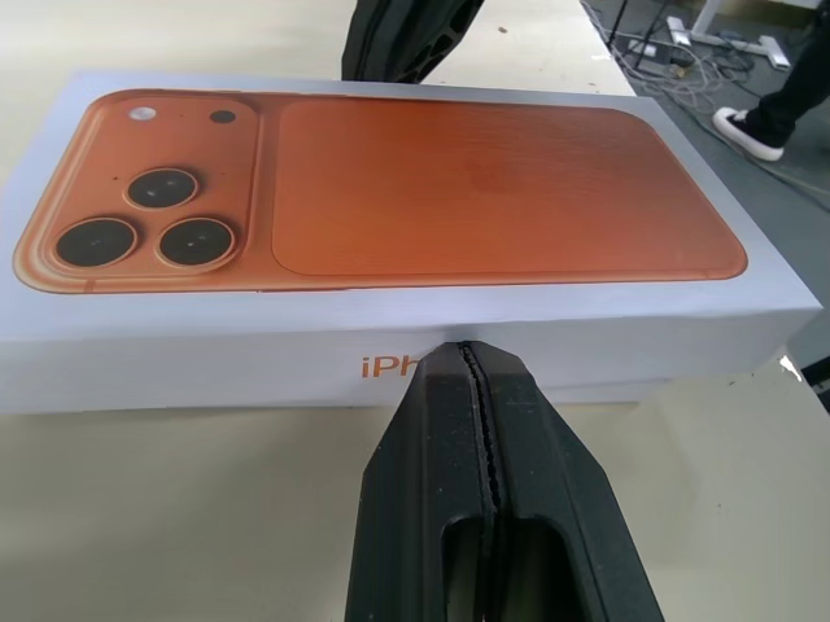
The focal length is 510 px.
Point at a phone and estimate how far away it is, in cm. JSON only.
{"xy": [183, 191], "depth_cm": 11.0}
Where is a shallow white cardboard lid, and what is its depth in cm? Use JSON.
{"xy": [768, 288], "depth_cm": 10.7}
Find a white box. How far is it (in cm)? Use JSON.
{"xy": [598, 342], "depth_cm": 10.2}
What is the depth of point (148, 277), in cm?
9.4
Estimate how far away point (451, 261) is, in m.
0.102
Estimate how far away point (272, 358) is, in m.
0.096
